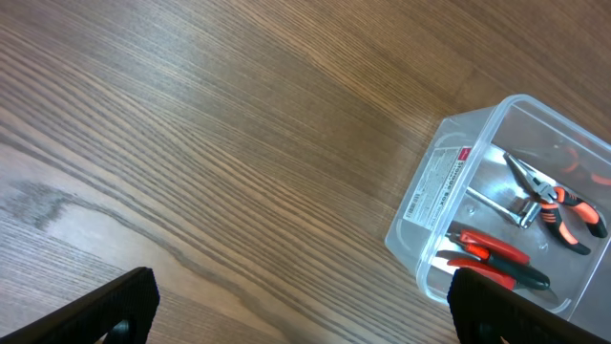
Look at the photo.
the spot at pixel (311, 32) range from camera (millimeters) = 310
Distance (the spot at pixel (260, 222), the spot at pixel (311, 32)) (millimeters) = 199
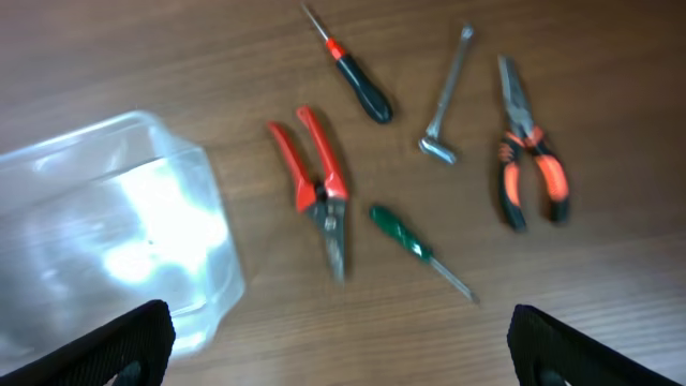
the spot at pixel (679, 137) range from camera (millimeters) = 320
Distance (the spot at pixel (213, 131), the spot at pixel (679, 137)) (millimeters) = 446
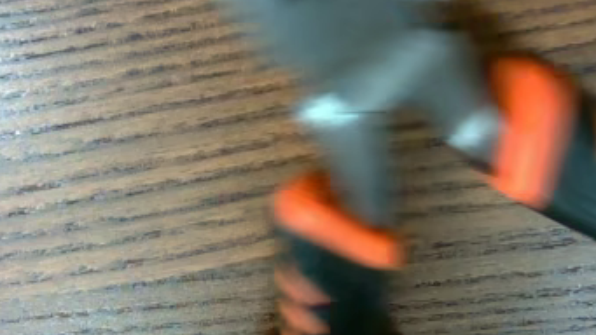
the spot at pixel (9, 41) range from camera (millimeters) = 88
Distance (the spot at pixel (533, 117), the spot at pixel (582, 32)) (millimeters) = 14
